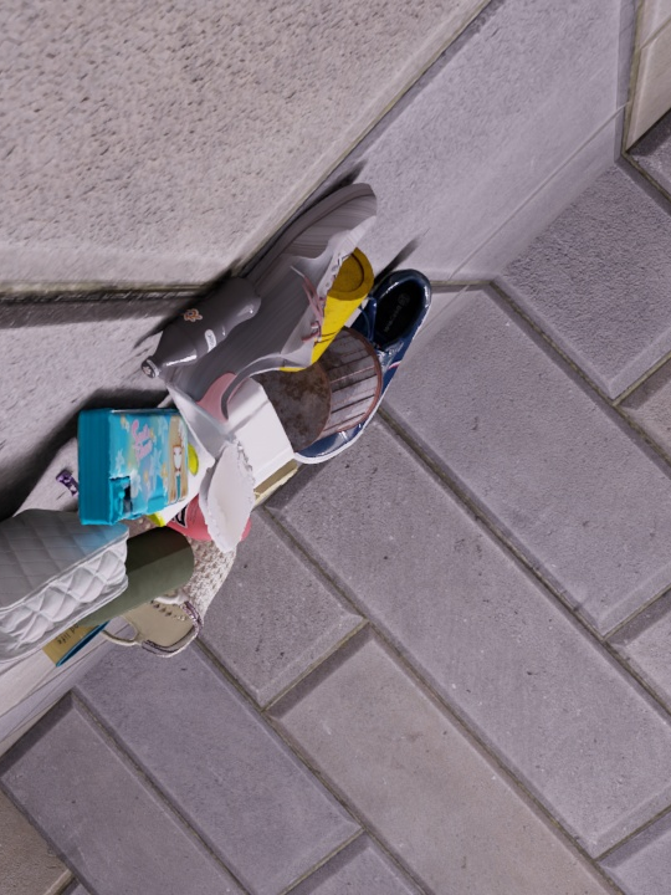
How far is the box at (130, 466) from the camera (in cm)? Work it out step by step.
Edge pixels: (76, 469), (197, 469)
Physical span ≈ 10.6 cm
Span in pixels = 197 - 76 = 121 px
Focal length ≈ 1140 px
Distance from the camera = focal length × physical span / span in pixels = 1140 × 10.6 / 121 = 99.9 cm
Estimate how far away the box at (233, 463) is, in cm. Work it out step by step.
Edge pixels: (179, 387), (223, 551)
Physical span ≈ 15.2 cm
Span in pixels = √((223 - 179)² + (551 - 387)²) = 170 px
Distance from the camera = focal length × physical span / span in pixels = 1140 × 15.2 / 170 = 101.9 cm
